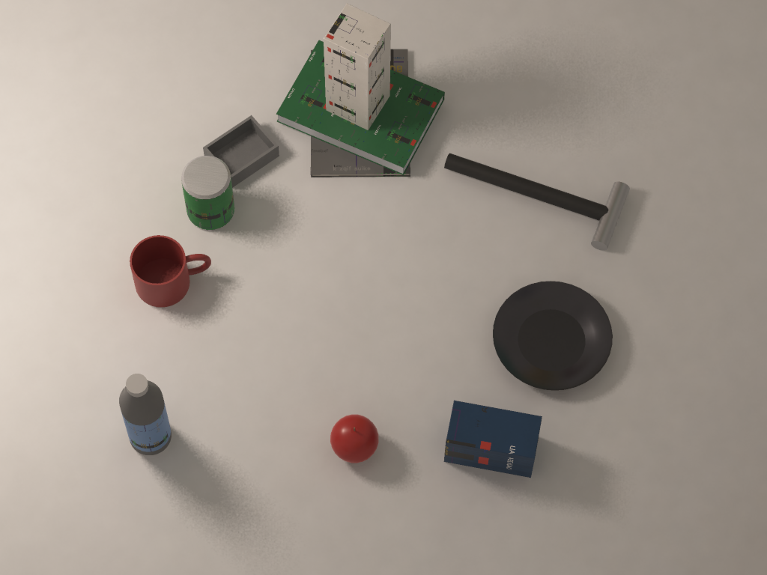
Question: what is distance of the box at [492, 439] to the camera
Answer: ~2.96 metres

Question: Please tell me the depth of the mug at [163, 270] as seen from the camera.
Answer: ~3.15 metres

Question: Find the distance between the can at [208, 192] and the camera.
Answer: ~3.09 metres

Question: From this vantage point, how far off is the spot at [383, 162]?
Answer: ~3.22 metres

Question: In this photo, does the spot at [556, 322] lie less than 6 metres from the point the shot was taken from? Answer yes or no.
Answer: yes

